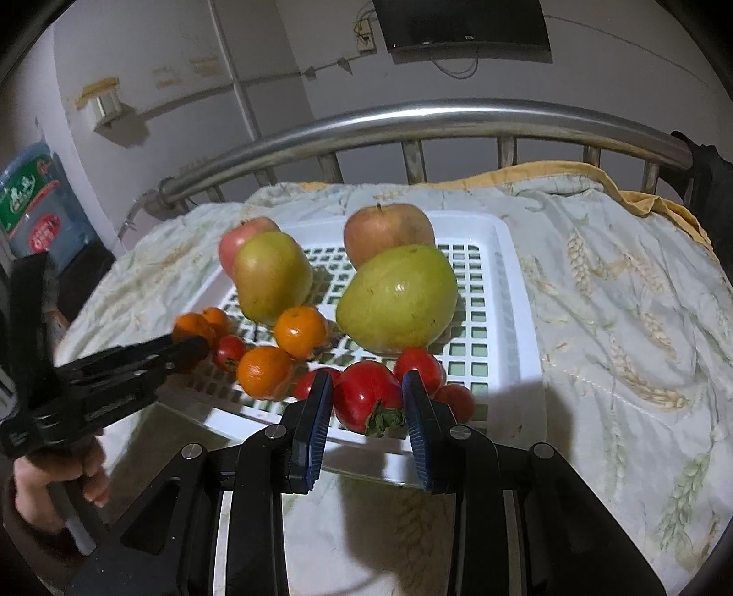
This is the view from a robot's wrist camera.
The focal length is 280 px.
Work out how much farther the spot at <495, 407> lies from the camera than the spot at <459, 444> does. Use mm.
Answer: 82 mm
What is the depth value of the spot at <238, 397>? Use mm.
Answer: 196 mm
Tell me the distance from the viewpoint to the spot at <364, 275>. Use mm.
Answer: 173 mm
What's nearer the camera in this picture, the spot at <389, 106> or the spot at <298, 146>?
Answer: the spot at <389, 106>
